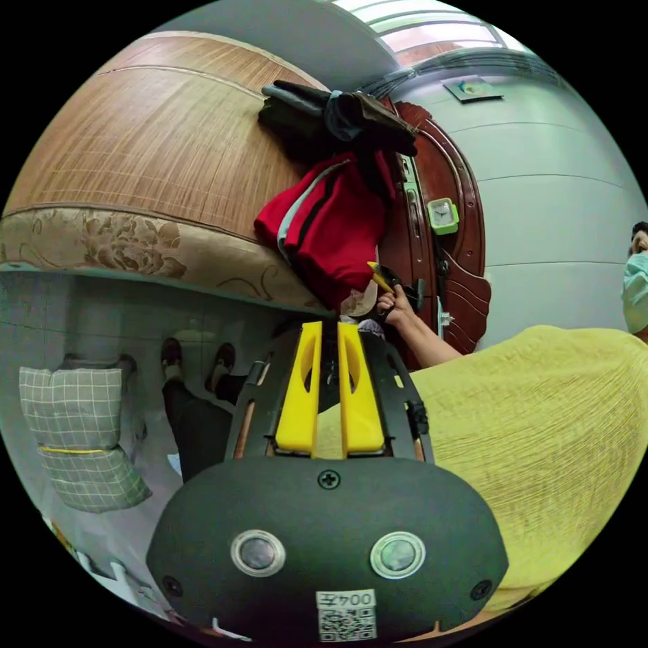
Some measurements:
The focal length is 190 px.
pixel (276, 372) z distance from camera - 0.09 m
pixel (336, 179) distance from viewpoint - 0.62 m
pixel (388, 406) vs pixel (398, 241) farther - pixel (398, 241)
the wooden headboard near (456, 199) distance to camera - 0.77 m
